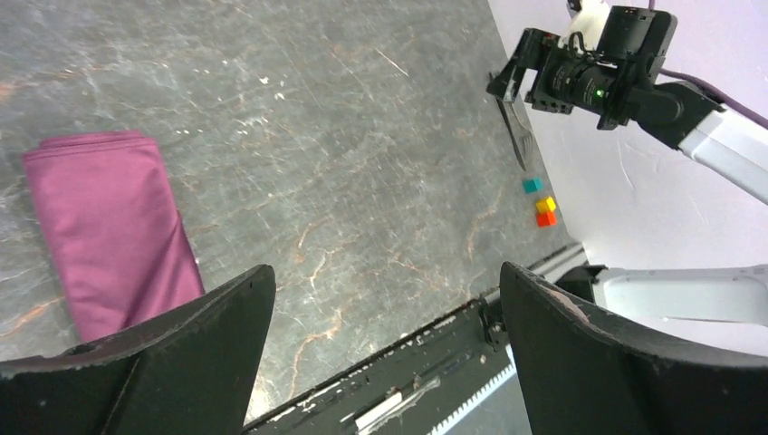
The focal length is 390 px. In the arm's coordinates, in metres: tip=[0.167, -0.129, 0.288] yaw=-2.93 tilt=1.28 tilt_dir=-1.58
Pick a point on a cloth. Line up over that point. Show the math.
Cloth: pixel (97, 177)
Spot straight below the gripper: (205, 316)
Gap right in the image: about -0.103 m
Gap up in the image: about 0.105 m
Image right, in the arm's axes = (cos(yaw), sin(yaw)) = (cos(-2.93), sin(-2.93)) = (-0.978, -0.210)
Image up, in the arm's axes = (-sin(yaw), cos(yaw)) = (0.210, -0.978)
Move = gap right * image right + gap up * image up = -0.103 * (-0.978, -0.210) + 0.105 * (0.210, -0.978) = (0.123, -0.081) m
New position = tip + move = (0.167, -0.129) + (0.123, -0.081) = (0.290, -0.210) m
Length of the move = sqrt(0.123^2 + (-0.081)^2) = 0.147 m
Already lined up (within 0.02 m)? 0.147 >= 0.02, so no
